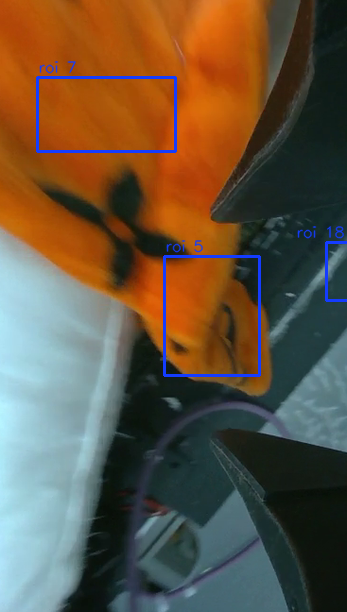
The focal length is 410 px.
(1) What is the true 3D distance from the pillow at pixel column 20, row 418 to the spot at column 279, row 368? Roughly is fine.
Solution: 0.25m.
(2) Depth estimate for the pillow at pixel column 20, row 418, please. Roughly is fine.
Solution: 0.16m.
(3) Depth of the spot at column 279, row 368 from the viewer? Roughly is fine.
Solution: 0.36m.
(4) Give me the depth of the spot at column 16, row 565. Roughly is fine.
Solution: 0.17m.
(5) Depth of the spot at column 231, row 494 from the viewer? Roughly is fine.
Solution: 0.37m.
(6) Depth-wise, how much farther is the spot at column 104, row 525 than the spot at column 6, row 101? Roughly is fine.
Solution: 0.16m.
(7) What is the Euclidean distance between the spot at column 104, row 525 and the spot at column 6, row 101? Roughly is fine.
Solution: 0.29m.
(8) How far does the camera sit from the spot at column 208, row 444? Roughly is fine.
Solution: 0.36m.
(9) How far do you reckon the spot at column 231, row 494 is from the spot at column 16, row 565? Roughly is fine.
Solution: 0.24m.
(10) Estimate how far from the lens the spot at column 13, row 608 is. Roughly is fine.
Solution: 0.18m.
